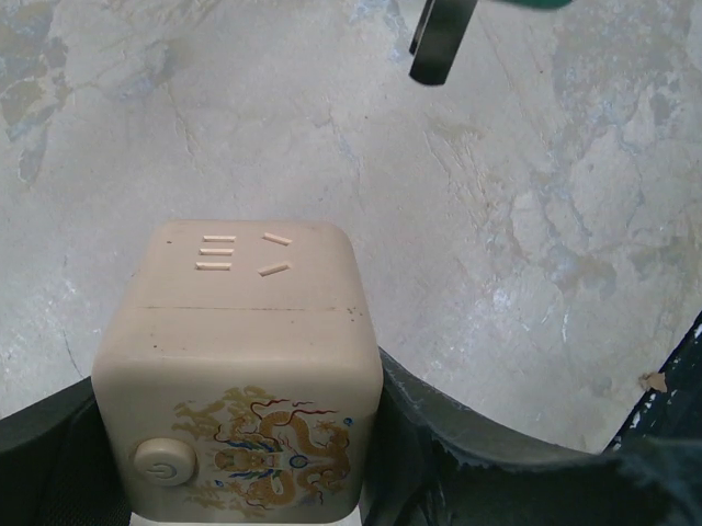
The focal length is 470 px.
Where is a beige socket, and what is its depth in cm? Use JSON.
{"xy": [238, 372], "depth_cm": 8.7}
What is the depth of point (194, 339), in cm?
9.1
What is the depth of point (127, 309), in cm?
9.8
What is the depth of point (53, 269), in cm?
27.2
